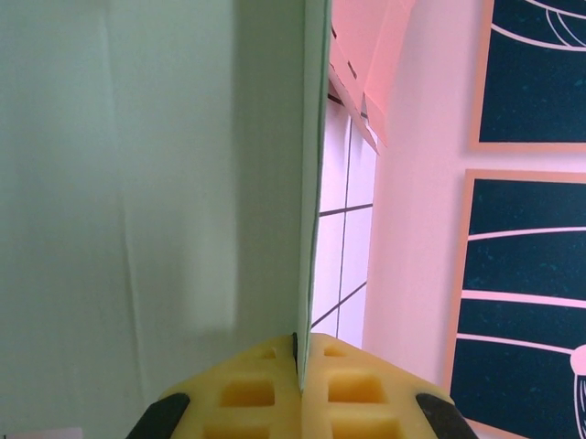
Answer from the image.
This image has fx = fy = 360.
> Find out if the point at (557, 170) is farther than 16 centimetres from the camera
yes
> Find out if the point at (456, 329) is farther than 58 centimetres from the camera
no
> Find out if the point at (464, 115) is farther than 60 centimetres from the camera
no
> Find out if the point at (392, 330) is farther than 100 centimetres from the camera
no
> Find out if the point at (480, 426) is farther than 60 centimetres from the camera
no
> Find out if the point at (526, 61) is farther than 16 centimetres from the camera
yes
